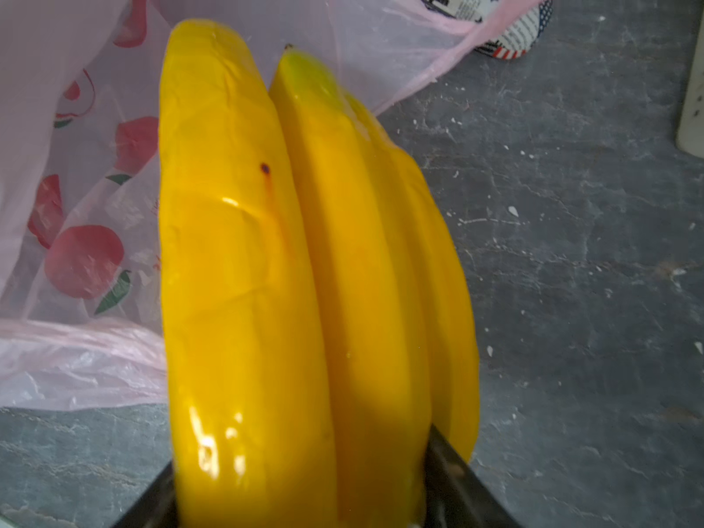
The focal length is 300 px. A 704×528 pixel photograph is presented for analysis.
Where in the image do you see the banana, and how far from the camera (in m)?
(243, 274), 0.056 m

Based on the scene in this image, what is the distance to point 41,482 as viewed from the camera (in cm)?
20.2

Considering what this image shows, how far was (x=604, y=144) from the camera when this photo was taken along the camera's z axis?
264 millimetres

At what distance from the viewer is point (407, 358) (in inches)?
2.95

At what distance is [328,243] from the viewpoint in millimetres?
72

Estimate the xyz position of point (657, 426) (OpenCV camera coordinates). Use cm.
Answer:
(22.1, 11.1, 24.2)

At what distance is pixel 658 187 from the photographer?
0.863ft

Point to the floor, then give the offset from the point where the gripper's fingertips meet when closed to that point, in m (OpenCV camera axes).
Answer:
(599, 274), offset (0.200, -0.043, 0.157)

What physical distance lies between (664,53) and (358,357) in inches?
14.82

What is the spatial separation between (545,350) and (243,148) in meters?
0.260

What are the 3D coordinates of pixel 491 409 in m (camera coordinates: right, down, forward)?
(0.103, 0.102, 0.234)

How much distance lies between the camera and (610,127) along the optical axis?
0.872 ft

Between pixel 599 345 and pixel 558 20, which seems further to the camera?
pixel 558 20

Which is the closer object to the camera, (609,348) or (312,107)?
(312,107)

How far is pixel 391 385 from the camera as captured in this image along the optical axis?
7.1 centimetres

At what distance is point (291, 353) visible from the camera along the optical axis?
56 mm

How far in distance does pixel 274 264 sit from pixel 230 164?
0.024 metres

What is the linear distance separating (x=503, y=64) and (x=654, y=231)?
0.565 ft

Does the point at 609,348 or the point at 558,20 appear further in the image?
the point at 558,20
